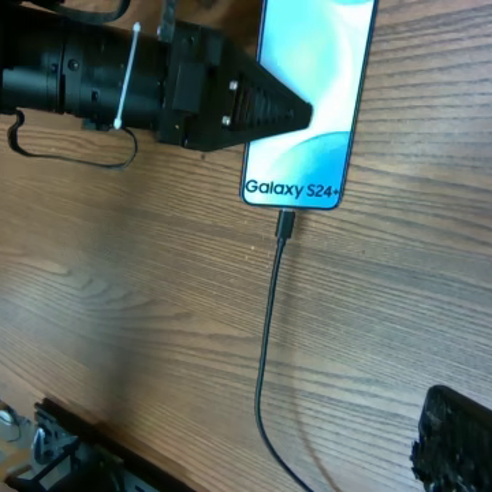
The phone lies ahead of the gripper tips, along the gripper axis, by 265 mm.
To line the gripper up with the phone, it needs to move 73 mm right.
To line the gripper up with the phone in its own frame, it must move 78 mm up.
